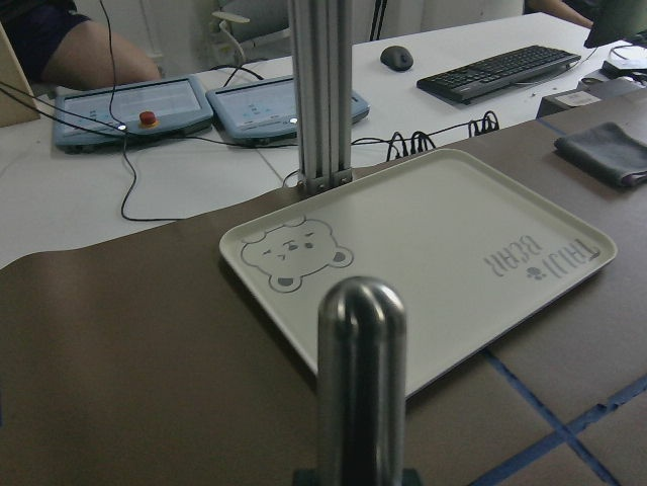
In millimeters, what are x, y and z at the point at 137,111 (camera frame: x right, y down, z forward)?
(-380, -273, 961)

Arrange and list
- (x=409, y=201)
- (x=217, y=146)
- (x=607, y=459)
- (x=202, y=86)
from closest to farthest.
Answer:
(x=607, y=459) < (x=409, y=201) < (x=217, y=146) < (x=202, y=86)

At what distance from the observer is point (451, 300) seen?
0.470m

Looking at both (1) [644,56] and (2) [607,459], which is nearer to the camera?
(2) [607,459]

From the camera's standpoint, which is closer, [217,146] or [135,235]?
[135,235]

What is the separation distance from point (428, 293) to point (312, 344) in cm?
13.4

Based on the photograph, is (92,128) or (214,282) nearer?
(214,282)

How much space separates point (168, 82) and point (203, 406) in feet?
2.911

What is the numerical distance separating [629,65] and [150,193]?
121.5 centimetres

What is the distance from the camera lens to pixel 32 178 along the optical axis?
0.818m

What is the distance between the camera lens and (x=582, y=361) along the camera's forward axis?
419mm

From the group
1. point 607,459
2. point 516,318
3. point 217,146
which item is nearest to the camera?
point 607,459

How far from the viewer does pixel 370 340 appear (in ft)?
0.327

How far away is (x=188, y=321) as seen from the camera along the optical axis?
0.449 m

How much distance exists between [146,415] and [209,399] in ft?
0.166

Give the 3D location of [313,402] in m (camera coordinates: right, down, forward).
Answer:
(-0.008, 0.129, 0.386)

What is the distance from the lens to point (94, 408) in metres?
0.381

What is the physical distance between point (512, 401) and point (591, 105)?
0.639m

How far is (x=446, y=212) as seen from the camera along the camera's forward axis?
577mm

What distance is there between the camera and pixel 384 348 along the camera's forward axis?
0.330 ft

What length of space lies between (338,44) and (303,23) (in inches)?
1.81

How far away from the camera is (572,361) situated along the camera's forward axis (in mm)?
419

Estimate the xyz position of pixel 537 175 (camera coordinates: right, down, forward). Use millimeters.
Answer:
(293, -96, 645)
